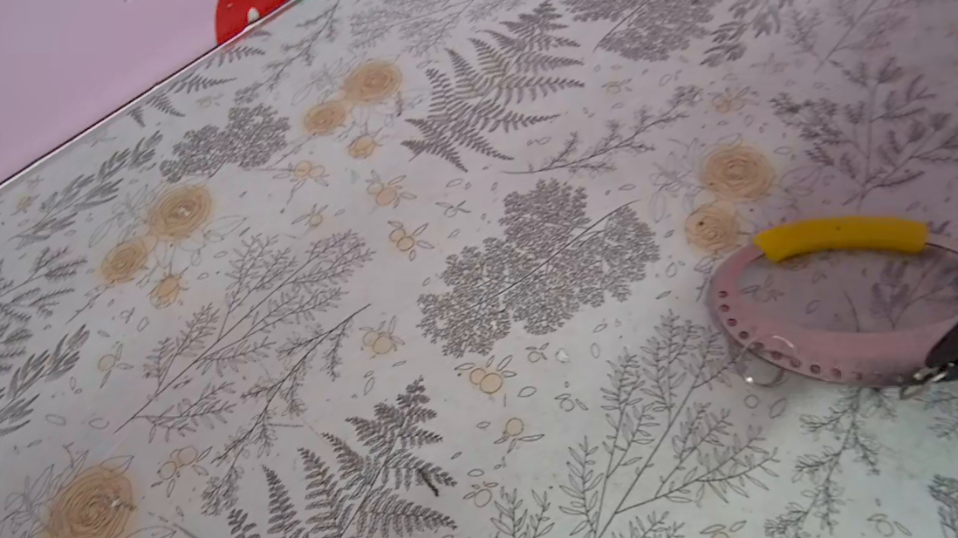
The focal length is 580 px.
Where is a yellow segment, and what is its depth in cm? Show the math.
Pixel: (840, 232)
Opposite edges: (755, 242), (928, 232)
Apparent span = √((928 - 755)² + (242 - 232)²) = 173 px
True span ≈ 8.2 cm
Distance = focal length × true span / apparent span = 580 × 8.2 / 173 = 27.5 cm
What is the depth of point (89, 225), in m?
0.360
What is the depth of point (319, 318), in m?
0.310
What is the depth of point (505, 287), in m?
0.307
